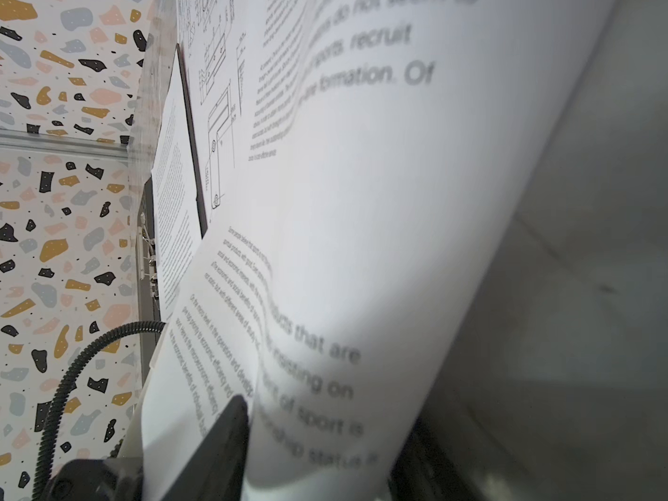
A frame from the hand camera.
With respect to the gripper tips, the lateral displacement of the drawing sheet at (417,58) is 0.7 inches to the right.
